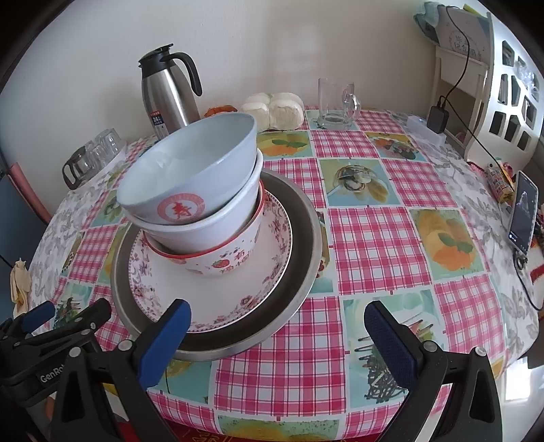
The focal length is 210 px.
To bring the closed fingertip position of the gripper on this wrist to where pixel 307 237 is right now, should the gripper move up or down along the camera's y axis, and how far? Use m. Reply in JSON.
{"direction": "up", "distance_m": 0.038}

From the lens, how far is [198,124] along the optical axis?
0.527 feet

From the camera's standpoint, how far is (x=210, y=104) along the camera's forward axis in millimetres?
543

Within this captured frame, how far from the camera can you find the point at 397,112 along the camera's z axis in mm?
484

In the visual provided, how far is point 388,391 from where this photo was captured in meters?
0.14

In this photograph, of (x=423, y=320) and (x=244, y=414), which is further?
(x=423, y=320)

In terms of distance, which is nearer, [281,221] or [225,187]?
[225,187]

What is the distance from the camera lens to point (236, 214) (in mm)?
135

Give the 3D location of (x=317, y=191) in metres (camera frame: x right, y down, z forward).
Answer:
(0.062, -0.072, 0.304)

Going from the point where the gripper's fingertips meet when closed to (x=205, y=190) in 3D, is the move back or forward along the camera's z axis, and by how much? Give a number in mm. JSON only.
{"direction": "back", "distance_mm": 25}

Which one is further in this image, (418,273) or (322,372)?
(418,273)

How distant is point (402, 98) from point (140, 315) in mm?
836

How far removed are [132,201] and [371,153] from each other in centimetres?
39.0

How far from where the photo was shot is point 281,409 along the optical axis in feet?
0.47

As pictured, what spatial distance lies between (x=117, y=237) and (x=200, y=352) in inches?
11.62

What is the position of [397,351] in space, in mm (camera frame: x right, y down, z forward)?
(50, 45, 66)

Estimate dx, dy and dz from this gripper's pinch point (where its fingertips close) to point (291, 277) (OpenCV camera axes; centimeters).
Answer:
(1.1, -0.5, 3.9)

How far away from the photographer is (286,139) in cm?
39.5

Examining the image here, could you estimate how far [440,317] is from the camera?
0.565 ft

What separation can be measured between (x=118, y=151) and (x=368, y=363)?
0.84 metres

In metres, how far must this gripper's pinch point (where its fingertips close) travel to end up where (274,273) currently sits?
0.06

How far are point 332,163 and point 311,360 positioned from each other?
1.005ft

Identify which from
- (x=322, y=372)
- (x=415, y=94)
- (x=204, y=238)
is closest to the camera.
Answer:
(x=204, y=238)

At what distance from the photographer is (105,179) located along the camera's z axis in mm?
449

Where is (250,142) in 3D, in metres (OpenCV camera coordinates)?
(-0.015, -0.056, 0.112)

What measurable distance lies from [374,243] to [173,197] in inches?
9.05

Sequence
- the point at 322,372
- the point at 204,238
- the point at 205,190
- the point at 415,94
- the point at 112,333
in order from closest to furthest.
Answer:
the point at 205,190, the point at 204,238, the point at 322,372, the point at 112,333, the point at 415,94
